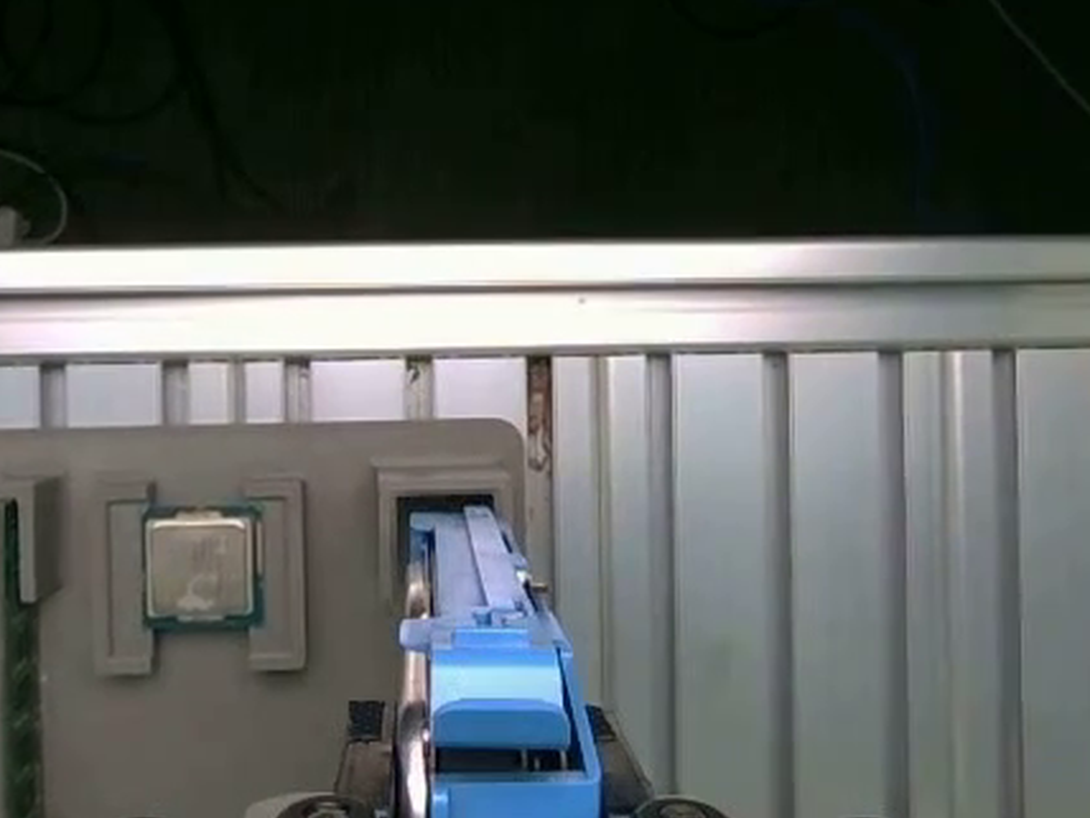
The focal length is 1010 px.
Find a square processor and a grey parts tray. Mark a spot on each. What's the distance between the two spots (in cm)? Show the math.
Square processor: at (202, 551), depth ≈ 30.8 cm
Grey parts tray: at (42, 717), depth ≈ 31.7 cm
Gap in the image plane ≈ 7.7 cm
Depth gap = 31.7 - 30.8 = 0.9 cm
Straight-line distance = √(gap in the image plane² + depth gap²) = √(7.7² + 0.9²) = 7.8 cm
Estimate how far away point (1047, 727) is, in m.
0.340
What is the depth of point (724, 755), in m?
0.336
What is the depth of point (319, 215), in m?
1.160
